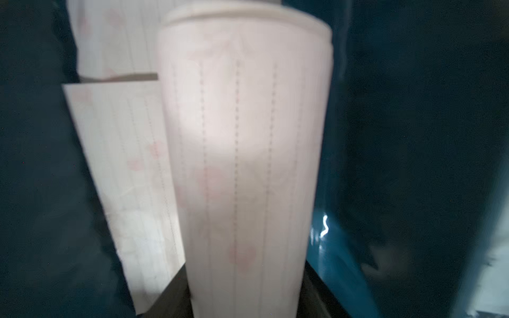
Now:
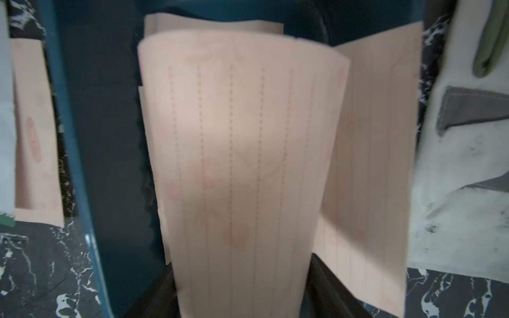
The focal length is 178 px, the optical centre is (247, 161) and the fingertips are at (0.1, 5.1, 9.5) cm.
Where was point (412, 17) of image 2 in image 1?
out of view
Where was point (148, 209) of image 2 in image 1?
[105, 250]
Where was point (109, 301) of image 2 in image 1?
out of view
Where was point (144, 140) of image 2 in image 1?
[84, 163]
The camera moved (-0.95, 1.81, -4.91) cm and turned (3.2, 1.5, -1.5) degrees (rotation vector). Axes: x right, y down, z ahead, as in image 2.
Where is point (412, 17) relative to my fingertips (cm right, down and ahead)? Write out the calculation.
Match in image 1: out of view, so can't triangulate
Estimated depth: about 7.9 cm
Right of the camera: about 7.3 cm
Down from the camera: about -5.9 cm
From the fingertips = (right, down, depth) - fingertips = (7.3, -5.9, 7.9) - (0.1, 5.1, 9.5) = (7.2, -11.0, -1.6) cm
Would closing now pinch that exact spot? no
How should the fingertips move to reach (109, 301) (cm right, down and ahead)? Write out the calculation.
Match in image 1: out of view, so can't triangulate
Estimated depth: about 10.7 cm
Right of the camera: about -8.3 cm
Down from the camera: about 7.9 cm
From the fingertips = (right, down, depth) - fingertips = (-8.3, 7.9, 10.7) - (0.1, 5.1, 9.5) = (-8.4, 2.8, 1.2) cm
Would closing now pinch that exact spot? no
